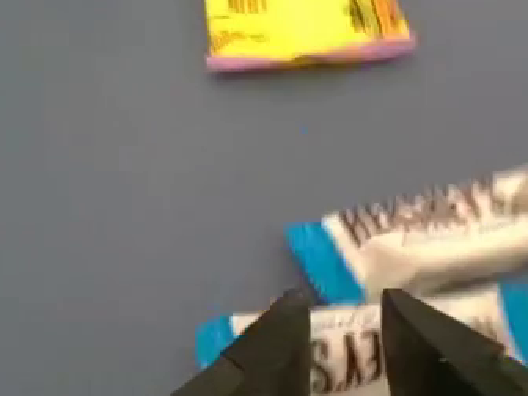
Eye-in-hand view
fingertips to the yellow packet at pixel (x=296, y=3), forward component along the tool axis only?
121 mm in the pointing direction.

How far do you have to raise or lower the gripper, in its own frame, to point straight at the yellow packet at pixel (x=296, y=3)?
You'd move 72 mm up.

